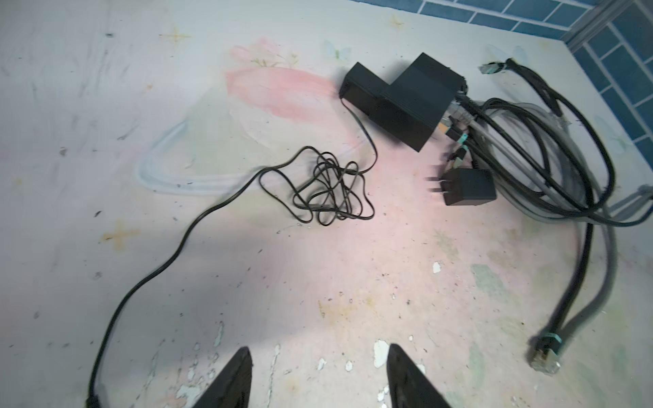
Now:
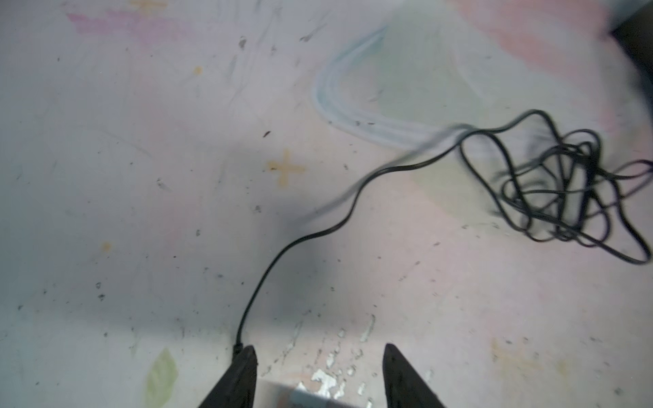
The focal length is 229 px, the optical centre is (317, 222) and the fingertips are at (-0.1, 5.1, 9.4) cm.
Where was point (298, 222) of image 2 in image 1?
[138, 272]
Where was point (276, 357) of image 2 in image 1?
[138, 394]
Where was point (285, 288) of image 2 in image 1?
[136, 331]
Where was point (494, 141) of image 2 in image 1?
[279, 173]
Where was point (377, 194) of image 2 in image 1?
[205, 231]
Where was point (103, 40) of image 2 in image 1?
out of view
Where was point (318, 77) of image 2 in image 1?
[138, 161]
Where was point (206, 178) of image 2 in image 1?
[39, 266]
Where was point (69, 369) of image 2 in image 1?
out of view
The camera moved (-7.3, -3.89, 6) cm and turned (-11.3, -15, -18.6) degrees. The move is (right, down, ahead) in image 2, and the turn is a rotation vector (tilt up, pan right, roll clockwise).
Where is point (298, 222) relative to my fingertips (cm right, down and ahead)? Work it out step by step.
Same point in image 1: (138, 272)
Lens distortion: small
Without the rotation = (138, 272) rotated by (11.3, 15, 18.6) degrees = (220, 181)
Disparity in x = 220 - 298 = -78 px
Pixels from centre = 220 - 317 = -97 px
Depth = (focal length * move right - pixels from centre * move ahead) / disparity = (229 * (-7.3) - (-97) * 6) / (-78) = (-1671.7 - (-582)) / (-78) = -1089.7 / (-78) = 14.0 cm
Right of the camera = (x - centre x) * depth / focal length = (298 - 317) * 14.0 / 229 = -1.2 cm
Down from the camera = (y - centre y) * depth / focal length = (222 - 222) * 14.0 / 229 = 0.0 cm
Offset = (right, down, depth) - fingertips = (-1.2, 0.0, 14.0) - (-0.1, 5.1, 9.4) = (-1.1, -5.1, 4.6) cm
Between the fingers? no
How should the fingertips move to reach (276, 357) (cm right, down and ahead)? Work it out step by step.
Same point in image 1: (138, 394)
Lens distortion: small
Without the rotation = (138, 394) rotated by (11.3, 15, 18.6) degrees = (203, 272)
Disparity in y = 272 - 357 = -85 px
Pixels from centre = 272 - 222 = 50 px
Depth = (focal length * move down - pixels from centre * move ahead) / disparity = (229 * (-3.89) - 50 * 6) / (-85) = (-890.81 - 300) / (-85) = -1190.81 / (-85) = 14.0 cm
Right of the camera ~ -2.5 cm
Down from the camera ~ 7.7 cm
Offset = (right, down, depth) - fingertips = (-2.5, 7.7, 14.0) - (-0.1, 5.1, 9.4) = (-2.4, 2.6, 4.6) cm
Between the fingers? no
